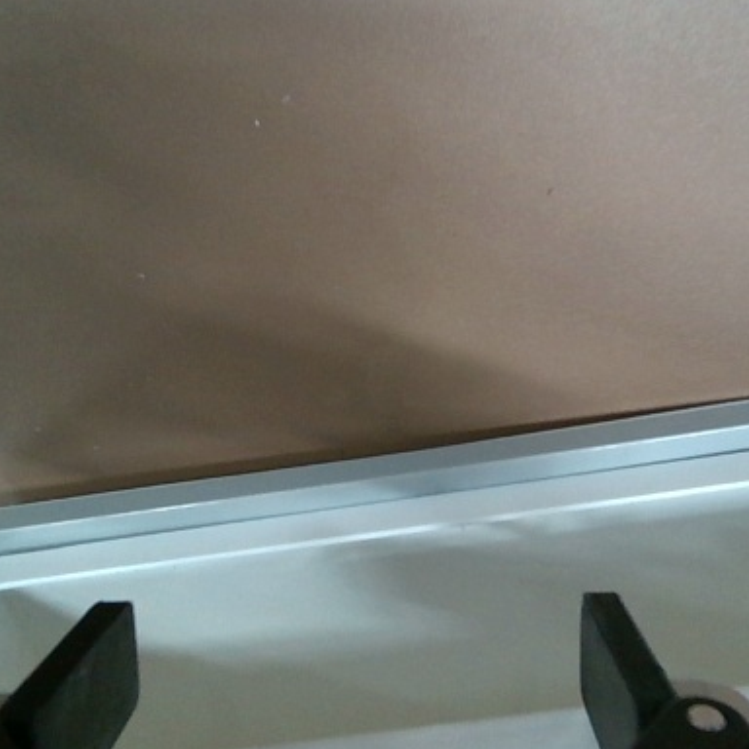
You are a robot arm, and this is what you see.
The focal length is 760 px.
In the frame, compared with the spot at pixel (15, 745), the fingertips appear higher.
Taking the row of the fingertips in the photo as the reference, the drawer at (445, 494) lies above it.
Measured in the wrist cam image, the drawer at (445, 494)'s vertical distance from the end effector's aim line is 1.6 cm up.
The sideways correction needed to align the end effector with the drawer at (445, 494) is 1.9 cm right.
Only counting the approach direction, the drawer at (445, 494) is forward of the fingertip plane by 3.6 cm.
